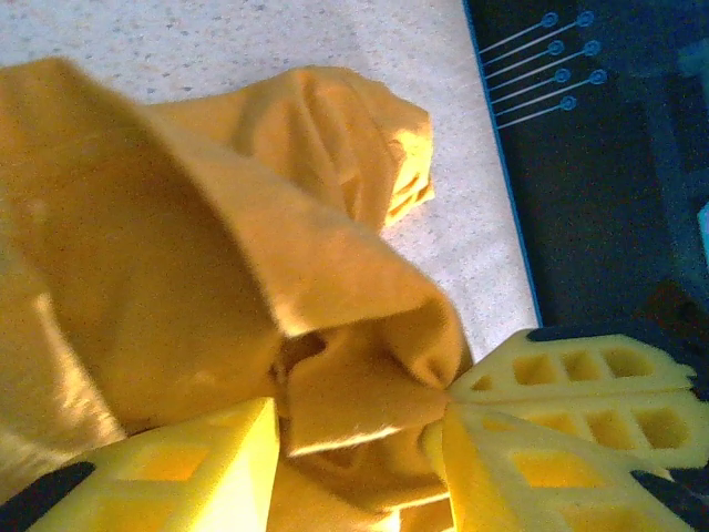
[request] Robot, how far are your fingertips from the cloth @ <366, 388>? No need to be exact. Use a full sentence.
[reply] The cloth @ <366, 388> is located 1 cm from the end effector's fingertips.
